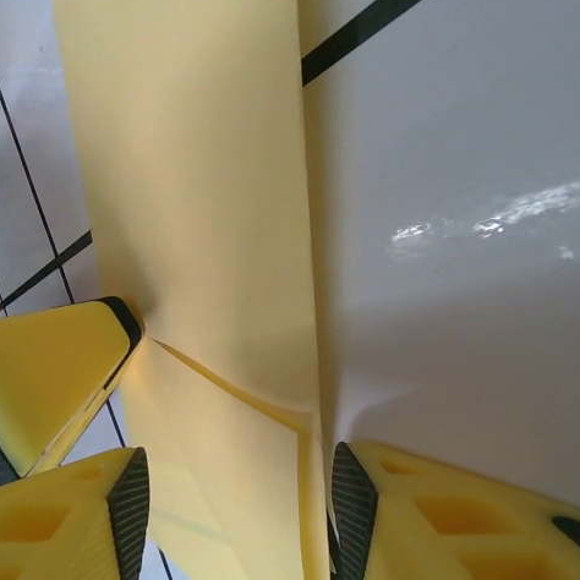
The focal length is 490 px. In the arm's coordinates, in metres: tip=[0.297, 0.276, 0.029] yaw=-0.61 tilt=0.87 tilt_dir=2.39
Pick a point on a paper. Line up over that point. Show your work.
Paper: pixel (195, 201)
Where the gripper would land: (300, 434)
Error right in the picture ~ -0.031 m
Error up in the picture ~ 0.046 m
Picture right, in the arm's axes = (cos(yaw), sin(yaw)) = (cos(-0.61), sin(-0.61)) = (0.820, -0.573)
Picture up, in the arm's axes = (-sin(yaw), cos(yaw)) = (0.573, 0.820)
Move = error right * picture right + error up * picture up = -0.031 * (0.820, -0.573) + 0.046 * (0.573, 0.820) = (0.001, 0.055) m
Target = tip + move = (0.297, 0.276) + (0.001, 0.055) = (0.298, 0.331) m
Distance to move = sqrt(0.001**2 + 0.055**2) = 0.055 m
Lined up before moving (within 0.02 m)? 0.055 >= 0.02, so no
